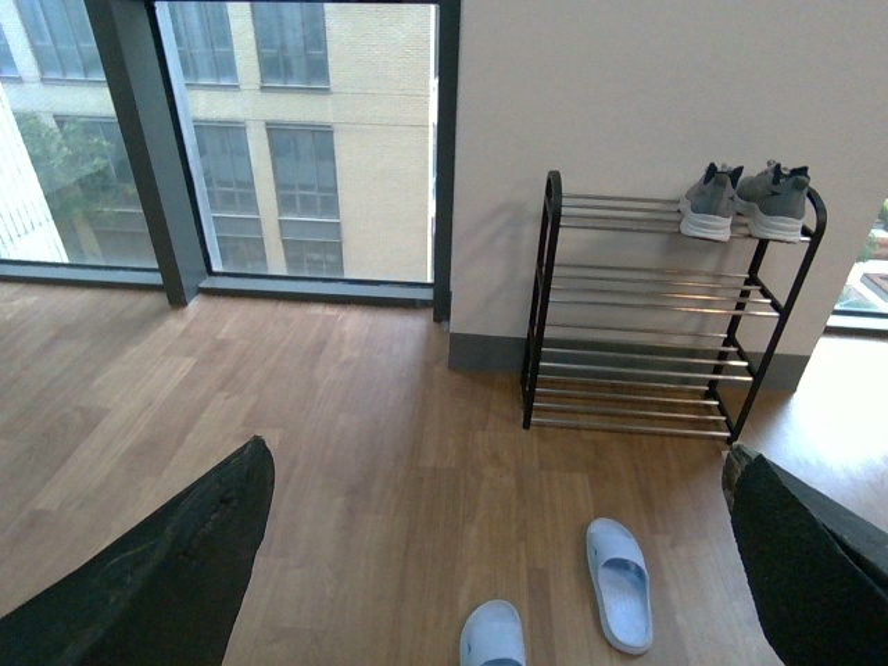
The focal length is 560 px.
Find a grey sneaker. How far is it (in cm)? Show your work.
Position in the image: (708, 204)
Opposite edges: (701, 238), (715, 166)
Span in the image = √((715 - 701)² + (238 - 166)²) = 73 px
Physical span ≈ 12.3 cm
Depth = focal length · physical span / span in the image = 560 · 12.3 / 73 = 94.4 cm
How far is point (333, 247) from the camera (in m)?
1.784
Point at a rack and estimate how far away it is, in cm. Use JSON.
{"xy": [695, 357], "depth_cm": 127.3}
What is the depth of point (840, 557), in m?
0.073
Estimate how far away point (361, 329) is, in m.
1.554
